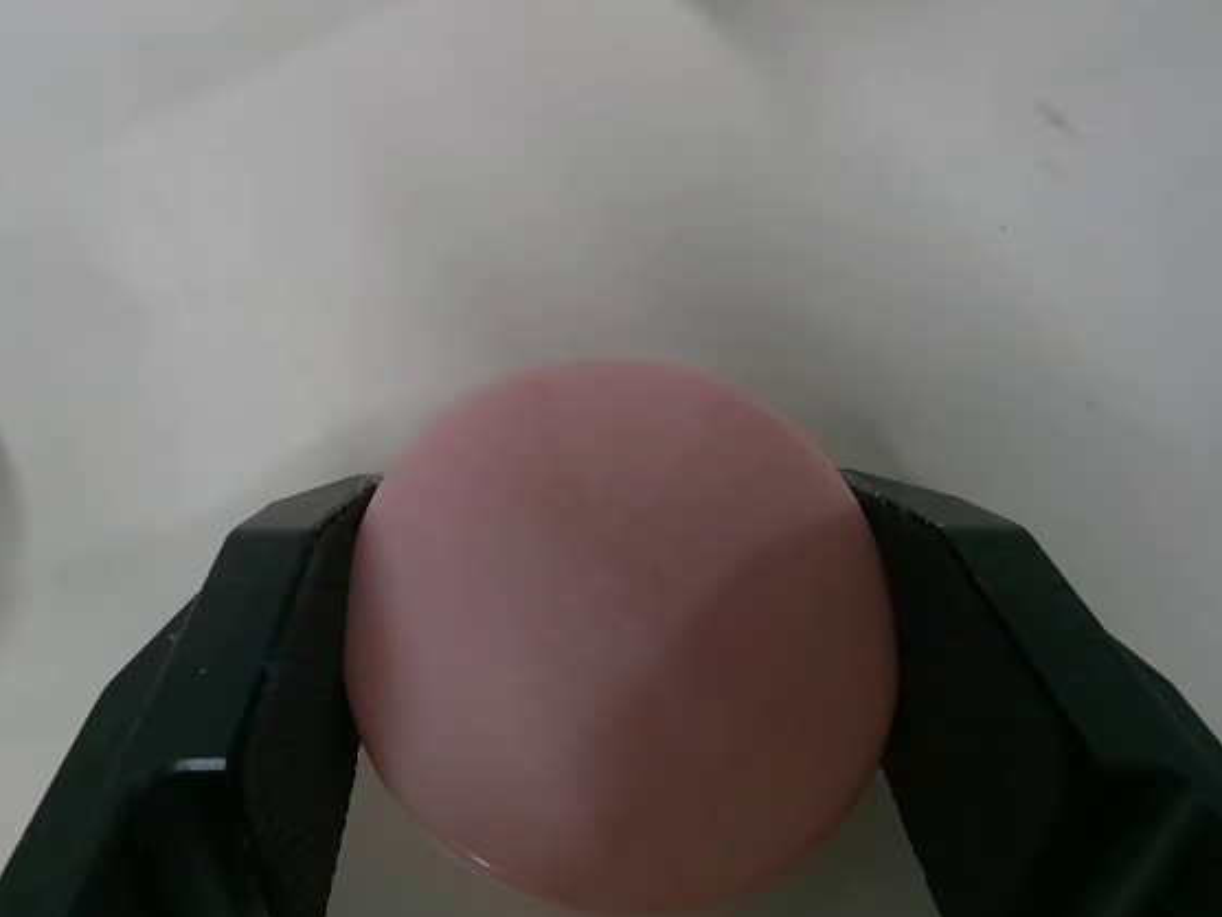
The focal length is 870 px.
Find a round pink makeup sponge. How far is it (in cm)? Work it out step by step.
Pixel: (624, 643)
Edge pixels: (620, 365), (620, 913)
Apparent size = 913 - 365 = 548 px
Real size ≈ 4.8 cm
Distance = focal length * real size / apparent size = 870 * 4.8 / 548 = 7.6 cm
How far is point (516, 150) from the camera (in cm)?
12.8
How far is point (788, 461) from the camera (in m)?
0.082
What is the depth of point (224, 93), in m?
0.135
